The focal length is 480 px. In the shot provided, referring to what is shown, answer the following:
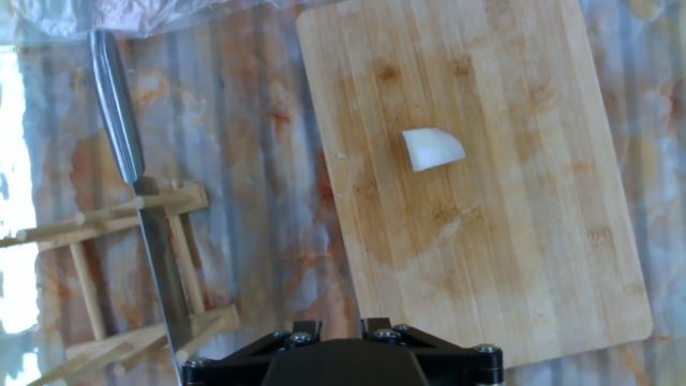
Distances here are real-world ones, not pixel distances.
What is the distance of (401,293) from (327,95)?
177 millimetres

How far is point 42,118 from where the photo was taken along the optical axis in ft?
1.450

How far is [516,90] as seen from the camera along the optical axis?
1.311 ft

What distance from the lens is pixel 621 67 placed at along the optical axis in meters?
0.411

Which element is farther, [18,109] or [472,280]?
[18,109]

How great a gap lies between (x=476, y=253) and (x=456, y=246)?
0.018m

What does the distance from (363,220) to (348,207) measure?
17mm

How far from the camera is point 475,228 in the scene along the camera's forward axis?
40.1 cm

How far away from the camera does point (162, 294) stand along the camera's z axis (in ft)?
1.137

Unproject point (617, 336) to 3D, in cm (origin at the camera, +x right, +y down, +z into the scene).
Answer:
(22.0, 11.1, 39.5)

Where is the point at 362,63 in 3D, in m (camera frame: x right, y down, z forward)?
(0.013, -0.114, 0.407)

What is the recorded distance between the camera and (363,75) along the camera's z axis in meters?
0.407

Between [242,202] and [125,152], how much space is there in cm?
11.6

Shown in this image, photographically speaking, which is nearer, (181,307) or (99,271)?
(181,307)

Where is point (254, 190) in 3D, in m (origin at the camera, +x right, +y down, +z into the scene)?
(-0.082, -0.009, 0.430)

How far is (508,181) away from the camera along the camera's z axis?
400mm

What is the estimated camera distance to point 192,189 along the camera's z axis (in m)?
0.420

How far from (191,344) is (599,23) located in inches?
16.68

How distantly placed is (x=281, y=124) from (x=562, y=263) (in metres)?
0.264

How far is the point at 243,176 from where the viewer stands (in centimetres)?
43.1
